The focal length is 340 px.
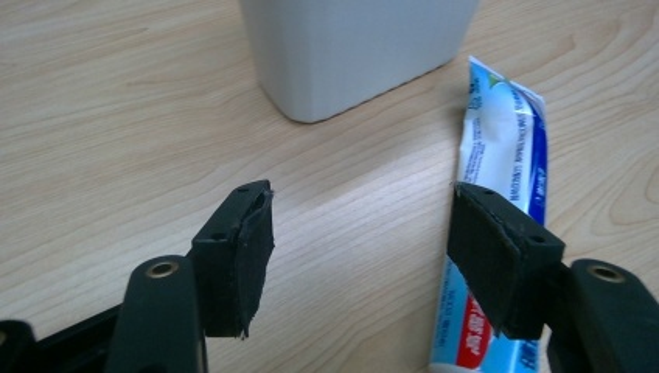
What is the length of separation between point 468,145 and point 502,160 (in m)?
0.029

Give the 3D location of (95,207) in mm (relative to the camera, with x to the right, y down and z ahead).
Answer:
(-129, 11, 184)

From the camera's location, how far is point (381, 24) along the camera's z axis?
0.567 feet

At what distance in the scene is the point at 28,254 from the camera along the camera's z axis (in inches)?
6.70

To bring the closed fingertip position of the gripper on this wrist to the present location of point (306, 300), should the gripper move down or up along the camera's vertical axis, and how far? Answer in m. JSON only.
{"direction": "down", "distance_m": 0.047}

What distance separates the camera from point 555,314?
6.8 cm

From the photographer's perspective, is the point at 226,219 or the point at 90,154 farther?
the point at 90,154

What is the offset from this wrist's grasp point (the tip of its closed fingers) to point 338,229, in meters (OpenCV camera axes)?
(-0.005, 0.015, 0.067)

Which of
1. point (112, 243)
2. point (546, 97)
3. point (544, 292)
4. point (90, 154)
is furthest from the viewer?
point (546, 97)

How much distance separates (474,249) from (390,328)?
85 millimetres

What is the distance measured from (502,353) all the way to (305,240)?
0.330 feet

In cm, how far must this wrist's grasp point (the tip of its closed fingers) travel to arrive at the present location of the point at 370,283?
6.7

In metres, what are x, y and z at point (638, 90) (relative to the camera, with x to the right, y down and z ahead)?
(0.216, -0.067, 0.235)

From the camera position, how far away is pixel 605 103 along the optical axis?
22.9cm

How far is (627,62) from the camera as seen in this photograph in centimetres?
25.0

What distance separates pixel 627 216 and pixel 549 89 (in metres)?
0.099

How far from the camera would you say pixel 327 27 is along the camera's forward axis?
0.156m

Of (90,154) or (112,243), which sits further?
(90,154)

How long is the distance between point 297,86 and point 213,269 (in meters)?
0.135

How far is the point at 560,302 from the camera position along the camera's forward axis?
6.7cm

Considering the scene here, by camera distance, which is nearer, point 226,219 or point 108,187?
point 226,219

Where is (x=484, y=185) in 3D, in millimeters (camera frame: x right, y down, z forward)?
(77, -1, 168)

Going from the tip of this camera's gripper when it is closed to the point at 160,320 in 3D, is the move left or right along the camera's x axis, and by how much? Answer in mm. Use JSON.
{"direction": "left", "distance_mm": 37}

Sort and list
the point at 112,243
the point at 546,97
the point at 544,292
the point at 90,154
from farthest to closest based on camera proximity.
the point at 546,97, the point at 90,154, the point at 112,243, the point at 544,292

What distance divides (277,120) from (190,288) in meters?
0.168

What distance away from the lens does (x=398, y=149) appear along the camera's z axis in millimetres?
207

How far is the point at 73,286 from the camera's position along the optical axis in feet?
0.533
